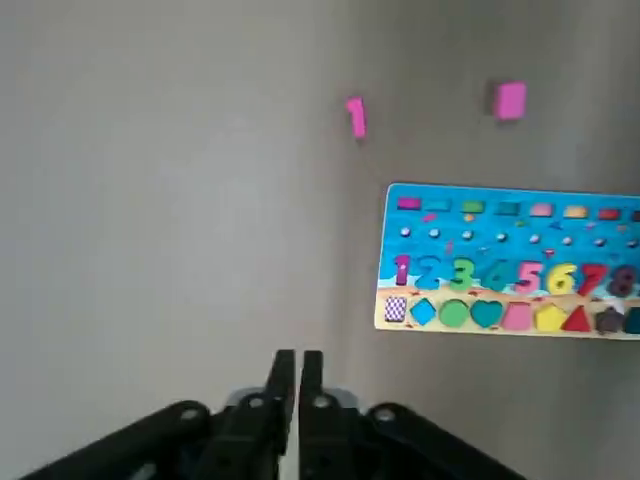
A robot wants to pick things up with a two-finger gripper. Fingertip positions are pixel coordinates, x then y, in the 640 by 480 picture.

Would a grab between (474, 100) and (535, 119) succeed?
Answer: Yes

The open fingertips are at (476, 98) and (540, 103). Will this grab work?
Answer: Yes

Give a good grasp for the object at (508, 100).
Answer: [[485, 102], [531, 101]]

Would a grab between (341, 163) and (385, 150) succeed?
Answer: No

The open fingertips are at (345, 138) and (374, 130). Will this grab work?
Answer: Yes

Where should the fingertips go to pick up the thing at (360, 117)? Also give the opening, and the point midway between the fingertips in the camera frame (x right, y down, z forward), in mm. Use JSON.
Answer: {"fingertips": [[340, 121], [373, 113]], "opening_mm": 34, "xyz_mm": [36, -129, 391]}

